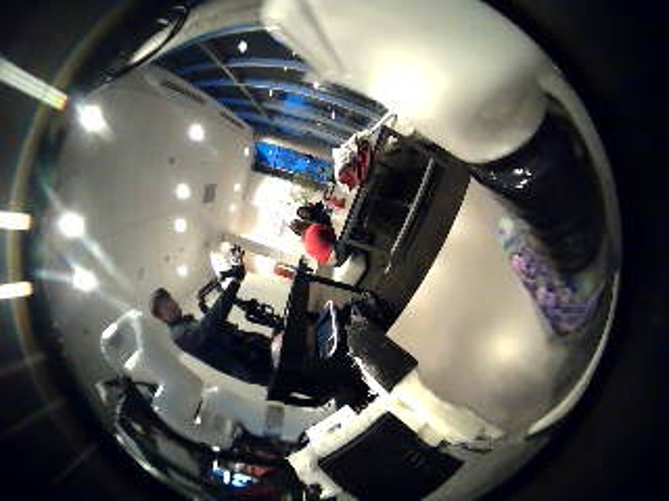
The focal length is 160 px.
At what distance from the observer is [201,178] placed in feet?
10.963

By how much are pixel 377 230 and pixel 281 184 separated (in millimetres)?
5285

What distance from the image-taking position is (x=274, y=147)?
5408 mm

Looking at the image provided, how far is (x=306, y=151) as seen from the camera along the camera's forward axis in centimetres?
503.5

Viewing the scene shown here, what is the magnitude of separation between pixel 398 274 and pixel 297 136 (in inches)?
228.68

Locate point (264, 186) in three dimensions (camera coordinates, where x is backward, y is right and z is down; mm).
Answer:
(-5870, -2811, -2456)

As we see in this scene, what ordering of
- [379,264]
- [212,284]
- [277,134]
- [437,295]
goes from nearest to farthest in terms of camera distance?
[437,295]
[212,284]
[379,264]
[277,134]

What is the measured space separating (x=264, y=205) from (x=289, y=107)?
12.381ft

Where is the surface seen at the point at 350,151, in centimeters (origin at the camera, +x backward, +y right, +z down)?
(-112.1, 12.9, -75.4)

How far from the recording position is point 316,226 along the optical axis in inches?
72.94

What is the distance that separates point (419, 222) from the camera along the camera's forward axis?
4.222ft

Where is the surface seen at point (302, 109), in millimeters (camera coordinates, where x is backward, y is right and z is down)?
(-3169, -807, -3522)

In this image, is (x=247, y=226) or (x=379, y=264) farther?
(x=247, y=226)

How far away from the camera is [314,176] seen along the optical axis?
239.31 inches

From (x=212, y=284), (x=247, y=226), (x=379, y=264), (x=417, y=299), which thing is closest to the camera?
(x=417, y=299)

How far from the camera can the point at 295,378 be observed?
47.2cm

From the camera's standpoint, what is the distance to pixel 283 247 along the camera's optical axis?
613.6 centimetres

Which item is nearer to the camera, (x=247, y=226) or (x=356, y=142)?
(x=356, y=142)

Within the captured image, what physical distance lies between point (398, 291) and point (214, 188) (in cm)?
554.7

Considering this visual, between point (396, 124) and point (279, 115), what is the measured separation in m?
4.258

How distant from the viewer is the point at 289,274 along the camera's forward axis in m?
6.212

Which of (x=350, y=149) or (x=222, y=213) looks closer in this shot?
(x=350, y=149)

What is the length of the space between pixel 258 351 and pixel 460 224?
108.2 cm
